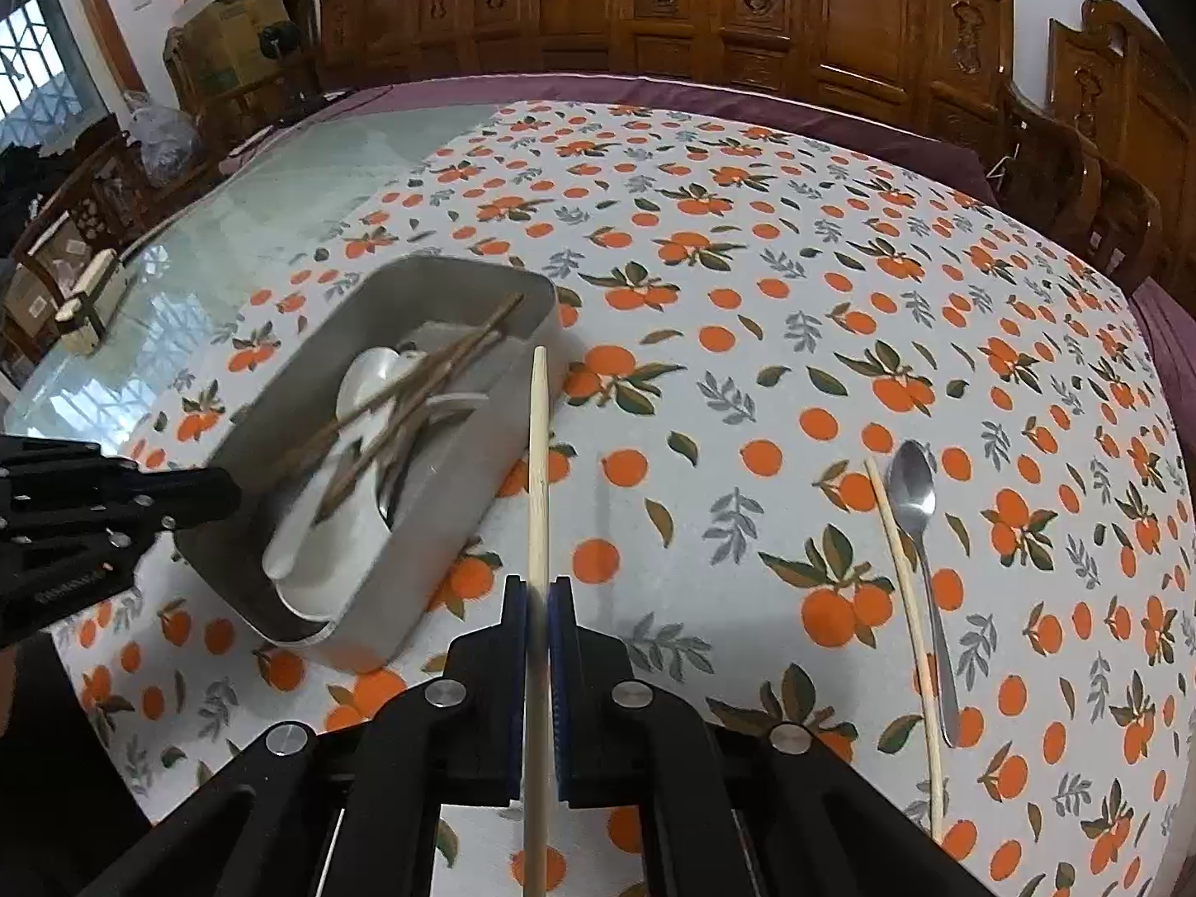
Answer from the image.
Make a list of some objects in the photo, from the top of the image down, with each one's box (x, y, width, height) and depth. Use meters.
- white spoon: [262, 347, 147, 235]; 0.278 m
- white spoon: [275, 354, 148, 268]; 0.218 m
- metal spoon: [886, 441, 74, 306]; 0.197 m

